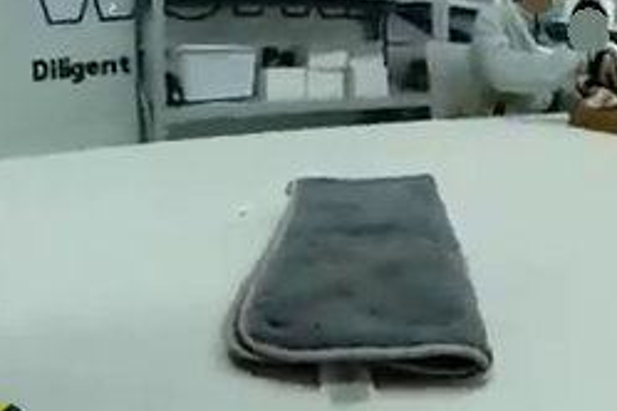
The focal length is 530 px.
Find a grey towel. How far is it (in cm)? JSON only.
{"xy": [360, 290], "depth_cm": 35.9}
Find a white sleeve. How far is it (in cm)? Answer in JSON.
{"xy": [514, 70], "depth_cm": 161.2}
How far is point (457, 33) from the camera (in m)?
3.263
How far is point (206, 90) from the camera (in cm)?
247.4
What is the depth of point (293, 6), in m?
2.987
